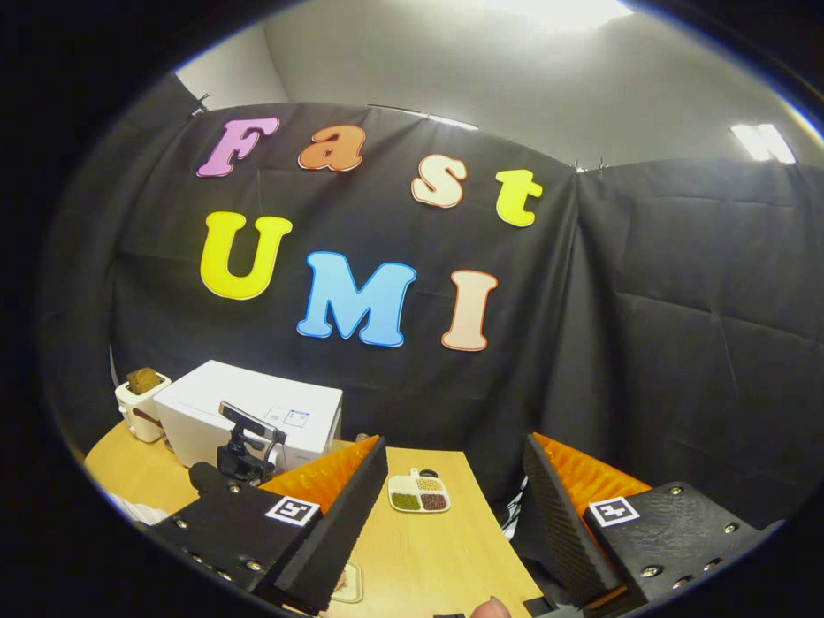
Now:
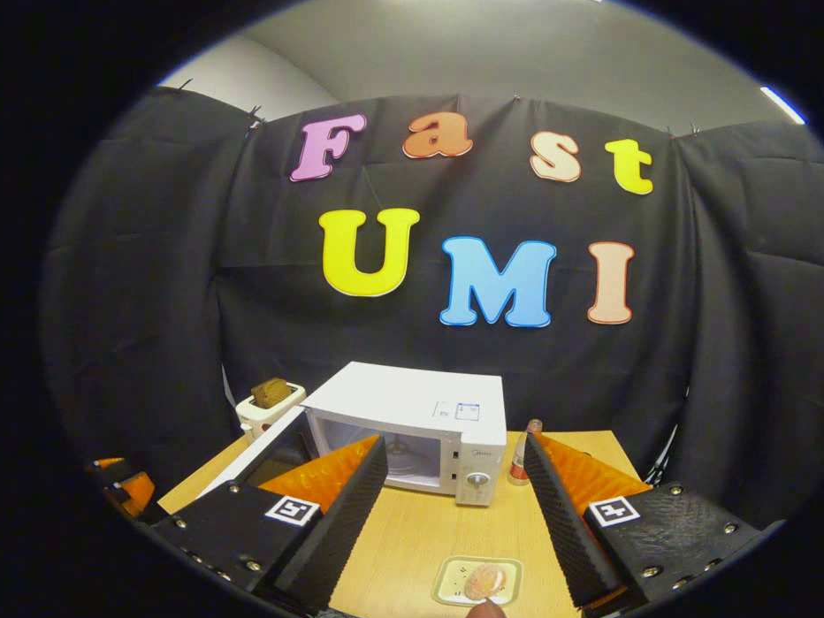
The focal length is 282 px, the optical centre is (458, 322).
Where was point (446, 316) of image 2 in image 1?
[302, 327]
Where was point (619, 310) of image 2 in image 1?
[474, 338]
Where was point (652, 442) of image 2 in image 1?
[515, 464]
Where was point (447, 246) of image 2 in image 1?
[312, 259]
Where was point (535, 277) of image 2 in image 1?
[391, 298]
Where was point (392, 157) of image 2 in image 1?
[287, 165]
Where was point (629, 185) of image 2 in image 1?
[508, 216]
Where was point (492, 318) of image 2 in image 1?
[346, 333]
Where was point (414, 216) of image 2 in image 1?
[287, 226]
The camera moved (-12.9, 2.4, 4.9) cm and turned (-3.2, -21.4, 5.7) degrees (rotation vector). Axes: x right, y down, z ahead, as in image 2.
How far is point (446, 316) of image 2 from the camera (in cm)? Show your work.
In image 1: (302, 327)
Lens distortion: too large to triangulate
Depth ≈ 84.5 cm
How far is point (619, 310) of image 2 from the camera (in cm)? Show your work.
In image 1: (474, 338)
Lens distortion: too large to triangulate
Depth ≈ 80.2 cm
